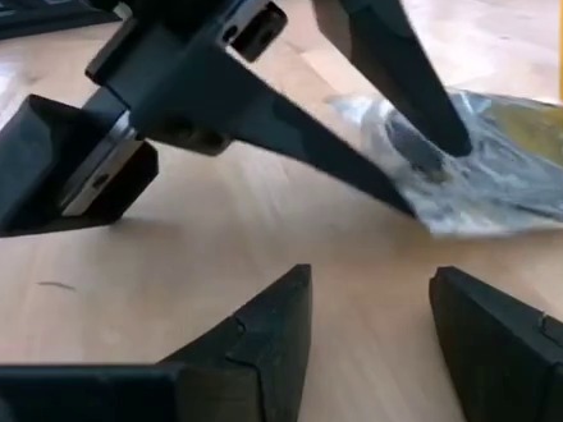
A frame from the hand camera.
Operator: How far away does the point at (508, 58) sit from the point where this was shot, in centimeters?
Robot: ~23.6 centimeters
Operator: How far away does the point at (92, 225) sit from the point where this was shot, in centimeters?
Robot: ~15.1 centimeters
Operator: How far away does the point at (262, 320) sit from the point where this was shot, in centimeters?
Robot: ~7.4 centimeters
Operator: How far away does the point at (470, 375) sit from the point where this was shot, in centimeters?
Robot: ~7.9 centimeters
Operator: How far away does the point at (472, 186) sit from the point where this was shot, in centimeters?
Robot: ~12.6 centimeters
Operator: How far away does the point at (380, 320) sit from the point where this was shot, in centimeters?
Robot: ~10.7 centimeters
